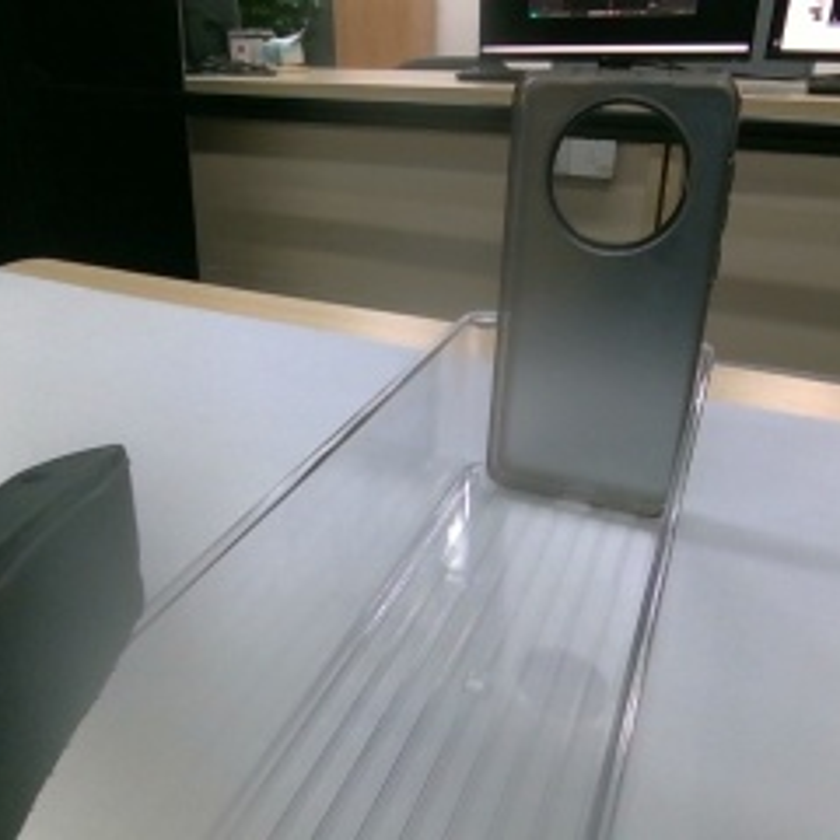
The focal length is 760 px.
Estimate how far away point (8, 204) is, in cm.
148.9
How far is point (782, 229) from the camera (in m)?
1.342
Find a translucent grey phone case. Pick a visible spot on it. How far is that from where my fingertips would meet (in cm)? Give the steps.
Where the fingertips would meet: at (500, 463), depth: about 11.2 cm
Translucent grey phone case: at (603, 306), depth: about 29.1 cm
Ahead = object depth - fingertip depth = 29.1 - 11.2 = 17.9 cm
Right of the fingertips: about 5.4 cm
Down from the fingertips: about -4.9 cm
Straight-line distance = sqrt(ahead^2 + right^2 + down^2) = sqrt(17.9^2 + 5.4^2 + (-4.9)^2) = 19.3 cm
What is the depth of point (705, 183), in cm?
26.4
